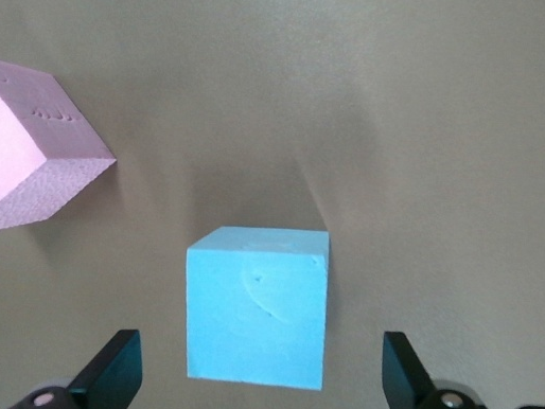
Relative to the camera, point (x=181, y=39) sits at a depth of 22.8 centimetres.
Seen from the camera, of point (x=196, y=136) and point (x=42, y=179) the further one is point (x=196, y=136).
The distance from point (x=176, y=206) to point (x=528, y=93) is 19.9 centimetres.
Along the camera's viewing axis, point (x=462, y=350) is 22.5 centimetres out.
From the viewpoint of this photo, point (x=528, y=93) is 20.4 centimetres away.
